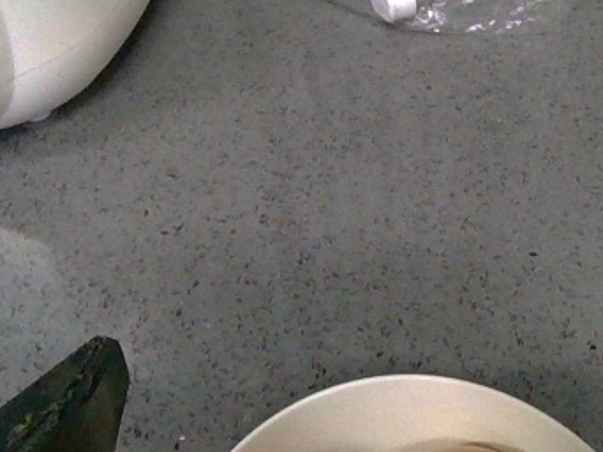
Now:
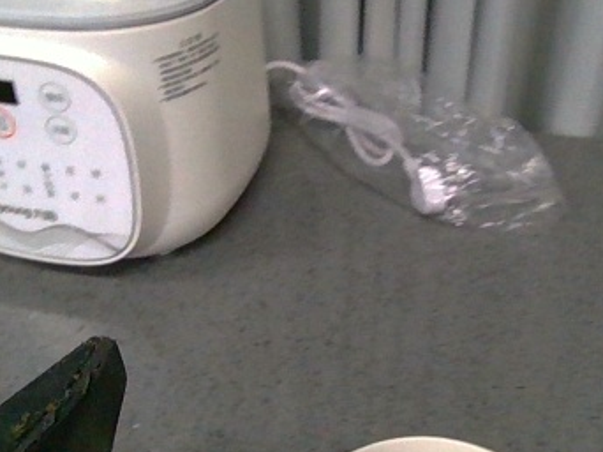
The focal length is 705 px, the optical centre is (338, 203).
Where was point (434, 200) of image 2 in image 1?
[400, 1]
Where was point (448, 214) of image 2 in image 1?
[421, 18]
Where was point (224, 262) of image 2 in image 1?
[122, 120]
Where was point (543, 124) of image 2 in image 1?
out of view
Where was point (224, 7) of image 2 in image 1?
out of view
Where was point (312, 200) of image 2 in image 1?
[240, 21]
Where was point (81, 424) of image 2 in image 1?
on the gripper
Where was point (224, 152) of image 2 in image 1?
out of view
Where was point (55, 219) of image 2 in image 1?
out of view
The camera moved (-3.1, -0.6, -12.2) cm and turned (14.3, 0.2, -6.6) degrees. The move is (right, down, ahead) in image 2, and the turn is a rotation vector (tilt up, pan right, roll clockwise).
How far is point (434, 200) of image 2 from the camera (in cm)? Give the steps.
In image 1: (400, 1)
Lens distortion: small
With the camera's turn undone = (400, 1) rotated by (-14.3, -0.2, 6.6) degrees = (407, 190)
Shift in x = 407 - 434 = -27 px
Pixels from centre = 407 - 338 = 69 px
Depth = (focal length * move right - pixels from centre * move ahead) / shift = (705 * (-3.1) - 69 * (-12.2)) / (-27) = (-2185.5 - (-841.8)) / (-27) = -1343.7 / (-27) = 49.8 cm
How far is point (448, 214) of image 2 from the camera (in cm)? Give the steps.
In image 1: (421, 18)
Lens distortion: small
With the camera's turn undone = (421, 18) rotated by (-14.3, -0.2, 6.6) degrees = (426, 208)
Shift in x = 426 - 448 = -22 px
Pixels from centre = 426 - 338 = 88 px
Depth = (focal length * move right - pixels from centre * move ahead) / shift = (705 * (-3.1) - 88 * (-12.2)) / (-22) = (-2185.5 - (-1073.6)) / (-22) = -1111.9 / (-22) = 50.5 cm
